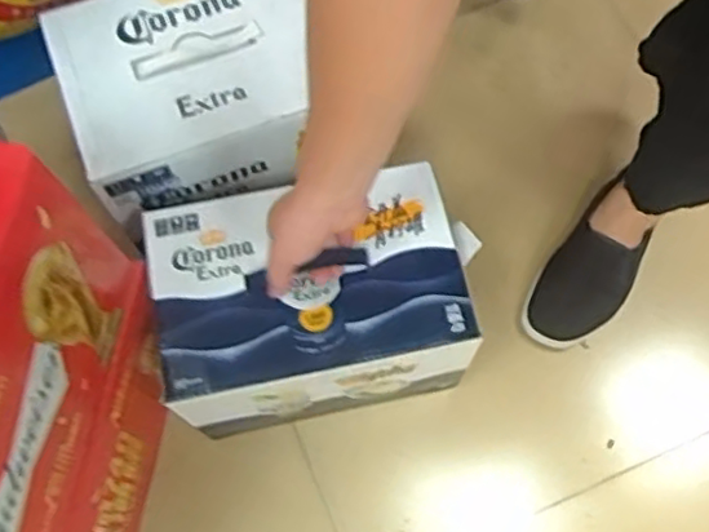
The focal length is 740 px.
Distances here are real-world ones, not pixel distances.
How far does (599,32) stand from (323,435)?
0.64 meters

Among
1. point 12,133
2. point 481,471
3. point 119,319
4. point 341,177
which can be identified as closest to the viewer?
point 341,177

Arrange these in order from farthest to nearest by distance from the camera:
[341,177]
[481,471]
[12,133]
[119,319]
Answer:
[12,133], [481,471], [119,319], [341,177]

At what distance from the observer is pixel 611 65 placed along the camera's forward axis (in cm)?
98.3

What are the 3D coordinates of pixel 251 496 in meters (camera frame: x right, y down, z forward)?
(-0.112, 0.249, 0.801)

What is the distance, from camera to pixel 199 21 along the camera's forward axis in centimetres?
70.8

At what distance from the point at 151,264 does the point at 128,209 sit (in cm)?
8.7

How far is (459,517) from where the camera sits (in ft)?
2.56

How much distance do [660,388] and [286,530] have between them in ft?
1.47

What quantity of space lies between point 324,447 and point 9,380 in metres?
0.42

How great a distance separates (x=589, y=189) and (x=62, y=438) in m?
0.67

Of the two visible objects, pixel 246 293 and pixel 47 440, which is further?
pixel 246 293

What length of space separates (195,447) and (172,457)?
26mm

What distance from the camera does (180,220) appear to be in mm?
671

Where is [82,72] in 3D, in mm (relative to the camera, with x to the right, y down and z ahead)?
(-251, -178, 684)

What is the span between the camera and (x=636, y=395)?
83.2cm

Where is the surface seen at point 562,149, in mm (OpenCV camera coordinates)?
(265, -149, 938)

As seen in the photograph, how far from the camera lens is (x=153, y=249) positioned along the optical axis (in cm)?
65.6

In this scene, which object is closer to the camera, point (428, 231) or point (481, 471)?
point (428, 231)

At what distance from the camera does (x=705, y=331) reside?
0.86 meters

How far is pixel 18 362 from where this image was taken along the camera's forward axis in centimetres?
46.6

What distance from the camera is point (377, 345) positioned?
0.63 metres

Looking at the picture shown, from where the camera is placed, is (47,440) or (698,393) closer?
(47,440)
